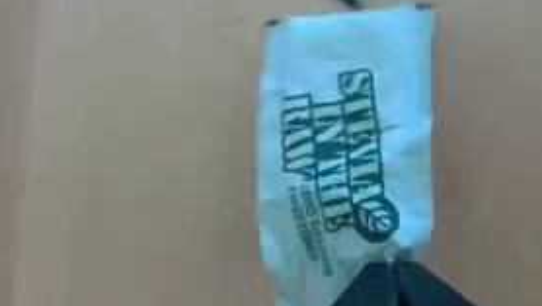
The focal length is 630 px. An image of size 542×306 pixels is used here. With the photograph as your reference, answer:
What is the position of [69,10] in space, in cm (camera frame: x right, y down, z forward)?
(-4.3, -3.0, 13.8)

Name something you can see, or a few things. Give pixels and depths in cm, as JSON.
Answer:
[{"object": "packet", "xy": [342, 156], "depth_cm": 11.4}]

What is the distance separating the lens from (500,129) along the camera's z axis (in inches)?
4.77

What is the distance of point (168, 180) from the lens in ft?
0.438

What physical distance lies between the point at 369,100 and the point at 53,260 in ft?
0.251

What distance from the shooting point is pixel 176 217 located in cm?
13.3

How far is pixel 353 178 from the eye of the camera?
0.370 feet

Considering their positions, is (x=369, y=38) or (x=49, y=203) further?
(x=49, y=203)

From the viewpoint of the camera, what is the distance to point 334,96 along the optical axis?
4.58 inches

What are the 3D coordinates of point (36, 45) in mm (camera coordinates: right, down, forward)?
(-50, -23, 139)

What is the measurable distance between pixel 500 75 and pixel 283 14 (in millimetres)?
45

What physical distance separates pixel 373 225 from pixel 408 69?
2.9cm

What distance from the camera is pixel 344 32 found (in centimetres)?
11.9

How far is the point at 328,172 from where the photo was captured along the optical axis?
11.4cm

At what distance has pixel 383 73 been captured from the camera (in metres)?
0.115

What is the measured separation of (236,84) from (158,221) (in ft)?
0.108

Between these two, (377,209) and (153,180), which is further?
(153,180)
